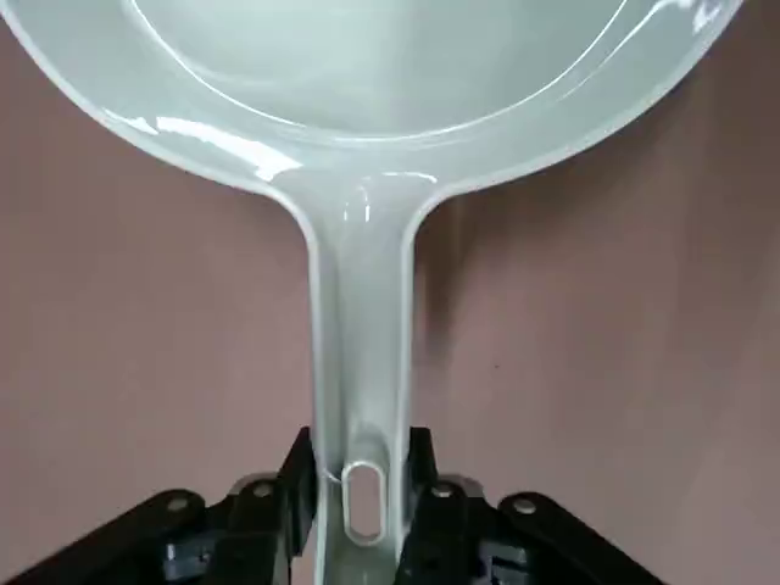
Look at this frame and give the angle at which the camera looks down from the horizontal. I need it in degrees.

70 degrees.

